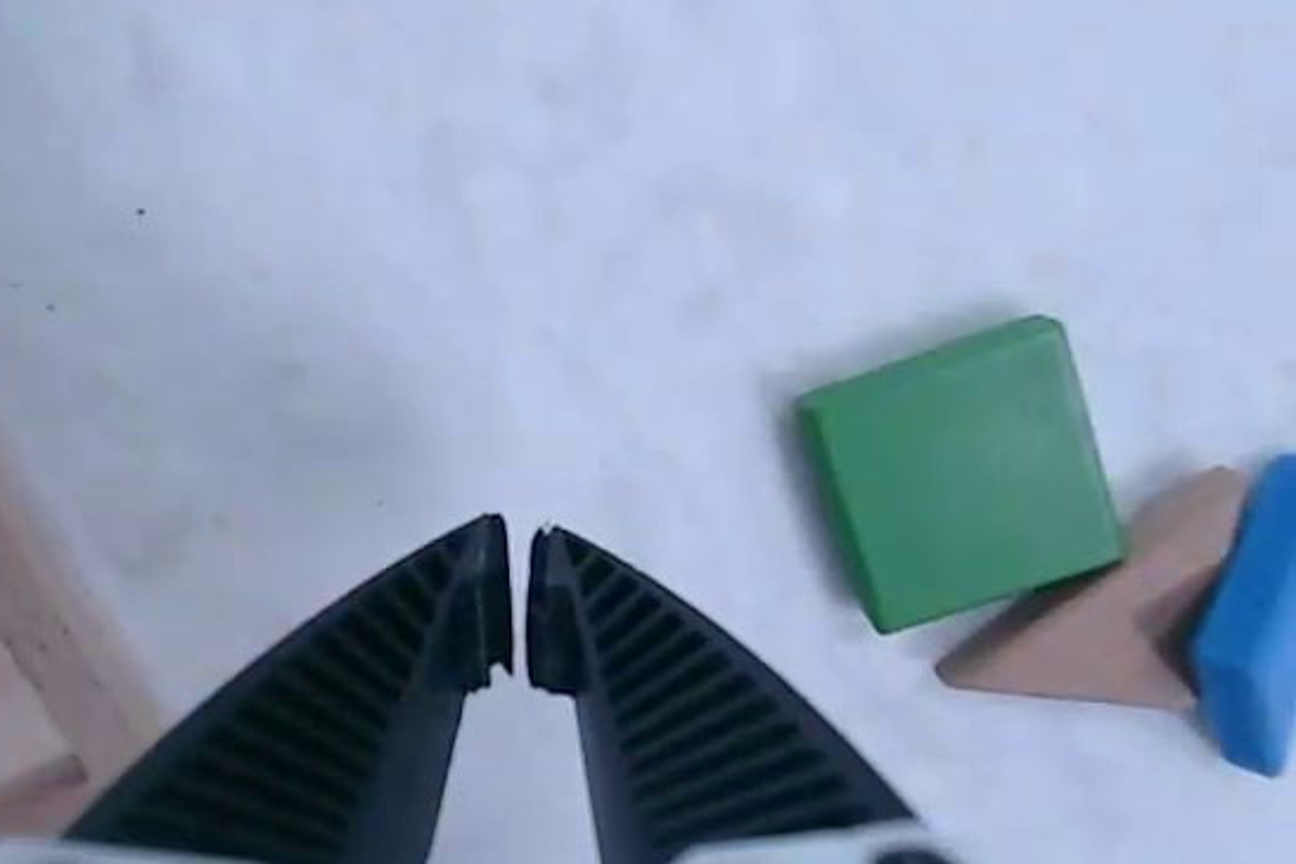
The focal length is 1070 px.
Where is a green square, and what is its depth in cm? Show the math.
Pixel: (956, 462)
Opposite edges: (833, 516), (1090, 434)
Span in pixels = sqrt((1090 - 833)^2 + (516 - 434)^2) = 270 px
Actual span ≈ 3.6 cm
Distance from the camera = focal length * actual span / span in pixels = 1070 * 3.6 / 270 = 14.3 cm
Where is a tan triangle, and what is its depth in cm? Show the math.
Pixel: (1098, 640)
Opposite edges: (1093, 577), (1189, 707)
Span in pixels = sqrt((1189 - 1093)^2 + (707 - 577)^2) = 162 px
Actual span ≈ 2.5 cm
Distance from the camera = focal length * actual span / span in pixels = 1070 * 2.5 / 162 = 16.5 cm
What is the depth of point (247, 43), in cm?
15.5
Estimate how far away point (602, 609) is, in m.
0.114
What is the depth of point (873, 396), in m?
0.151
